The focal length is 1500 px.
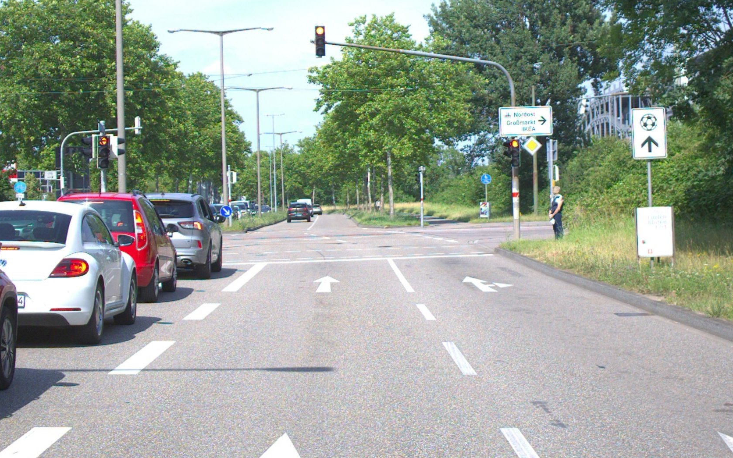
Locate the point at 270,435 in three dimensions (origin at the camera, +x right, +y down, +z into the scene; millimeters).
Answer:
(-628, 1336, 9777)

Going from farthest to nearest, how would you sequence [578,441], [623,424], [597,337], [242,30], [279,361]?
[242,30]
[597,337]
[279,361]
[623,424]
[578,441]

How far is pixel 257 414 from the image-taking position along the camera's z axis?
35.4 ft

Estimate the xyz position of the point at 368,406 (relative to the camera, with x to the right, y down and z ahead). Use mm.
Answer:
(12, 1294, 11029)

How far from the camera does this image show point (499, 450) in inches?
365

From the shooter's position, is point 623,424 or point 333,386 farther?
point 333,386

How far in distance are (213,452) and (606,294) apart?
51.6 feet

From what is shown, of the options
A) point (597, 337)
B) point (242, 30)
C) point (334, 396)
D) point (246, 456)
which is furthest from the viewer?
point (242, 30)

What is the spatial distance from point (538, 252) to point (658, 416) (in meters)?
25.8

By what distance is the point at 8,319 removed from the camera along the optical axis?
11.4m

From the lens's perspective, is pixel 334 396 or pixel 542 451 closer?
pixel 542 451

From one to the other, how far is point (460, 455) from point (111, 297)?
7.66m

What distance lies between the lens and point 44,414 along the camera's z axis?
10584 millimetres

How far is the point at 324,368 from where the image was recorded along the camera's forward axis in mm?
13619

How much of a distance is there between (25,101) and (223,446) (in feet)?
229

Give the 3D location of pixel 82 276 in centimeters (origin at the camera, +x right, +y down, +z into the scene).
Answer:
(-288, 48, 1521)

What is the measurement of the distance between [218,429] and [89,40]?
7025 cm

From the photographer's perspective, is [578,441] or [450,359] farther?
[450,359]

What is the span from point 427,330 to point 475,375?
4574 mm

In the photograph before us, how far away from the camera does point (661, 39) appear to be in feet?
99.1

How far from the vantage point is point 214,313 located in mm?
19820

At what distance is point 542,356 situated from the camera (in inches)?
578

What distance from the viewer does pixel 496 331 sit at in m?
17.4
